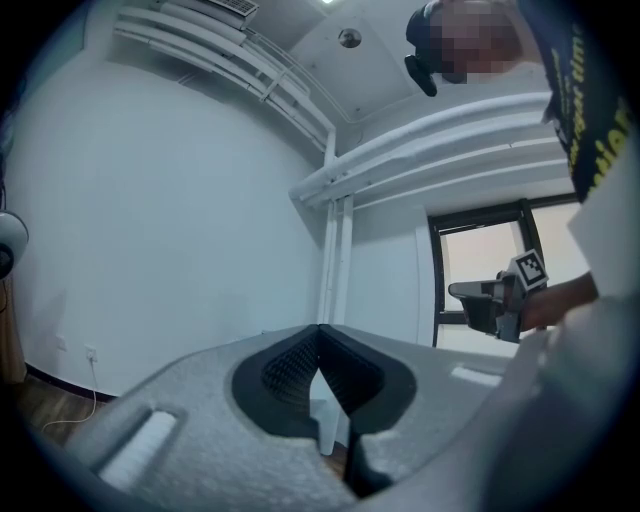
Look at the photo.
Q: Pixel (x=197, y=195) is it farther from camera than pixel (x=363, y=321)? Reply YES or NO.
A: NO
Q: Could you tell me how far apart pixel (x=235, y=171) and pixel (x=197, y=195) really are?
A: The distance of pixel (x=235, y=171) from pixel (x=197, y=195) is about 15.7 inches.
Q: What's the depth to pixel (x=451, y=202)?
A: Measured from the camera, pixel (x=451, y=202) is 38.4 inches away.
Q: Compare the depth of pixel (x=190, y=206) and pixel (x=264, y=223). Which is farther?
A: Of pixel (x=190, y=206) and pixel (x=264, y=223), the one with the larger depth is pixel (x=264, y=223).
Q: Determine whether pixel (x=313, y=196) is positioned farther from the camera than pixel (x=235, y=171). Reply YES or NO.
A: YES
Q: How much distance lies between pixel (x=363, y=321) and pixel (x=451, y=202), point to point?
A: As the crow flies, pixel (x=363, y=321) to pixel (x=451, y=202) is 49.2 inches.
